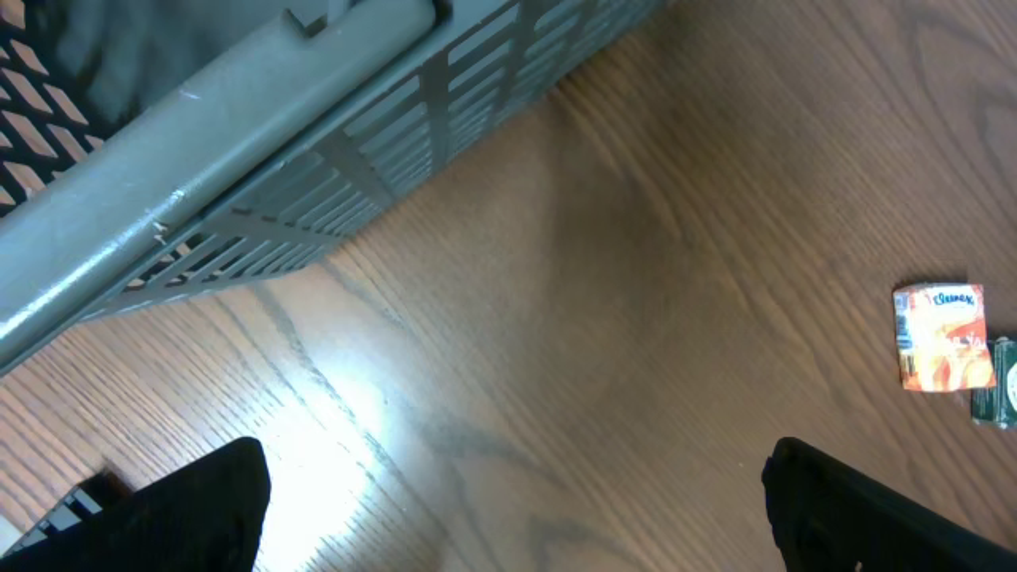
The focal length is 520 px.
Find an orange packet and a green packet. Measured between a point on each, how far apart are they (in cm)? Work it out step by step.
Orange packet: pixel (941, 309), depth ≈ 35.5 cm
Green packet: pixel (993, 412), depth ≈ 37.1 cm
Gap in the image plane ≈ 9.2 cm
Depth gap = 37.1 − 35.5 = 1.6 cm
Distance = √(gap in the image plane² + depth gap²) = √(9.2² + 1.6²) = 9.3 cm
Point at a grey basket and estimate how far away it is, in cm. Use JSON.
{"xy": [323, 118], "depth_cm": 12.4}
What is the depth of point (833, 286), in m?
0.38
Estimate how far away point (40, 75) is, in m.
0.31
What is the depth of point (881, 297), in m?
0.38
